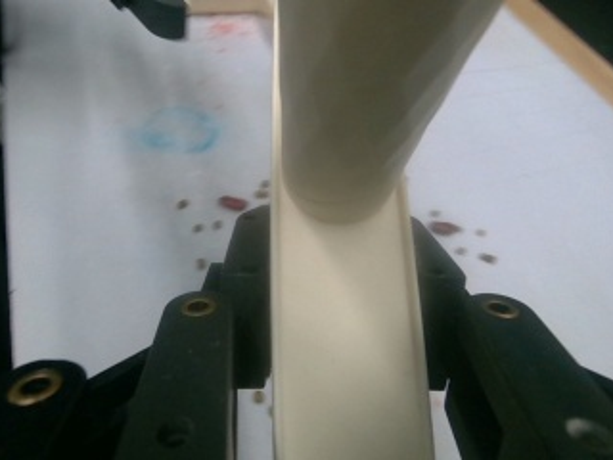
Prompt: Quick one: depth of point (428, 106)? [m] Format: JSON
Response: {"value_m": 0.065}

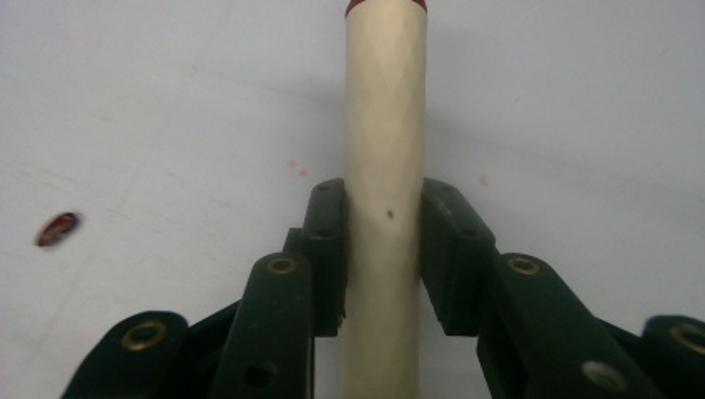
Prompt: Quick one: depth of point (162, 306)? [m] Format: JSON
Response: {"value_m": 0.130}

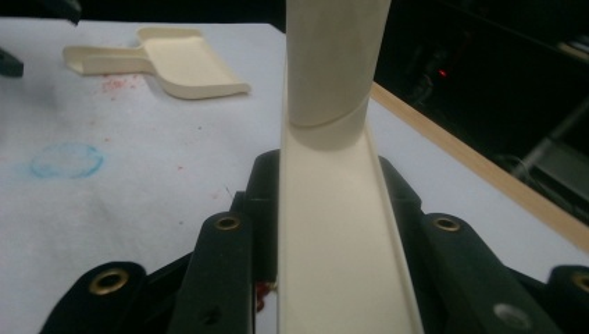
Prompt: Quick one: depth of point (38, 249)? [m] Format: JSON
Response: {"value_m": 0.185}

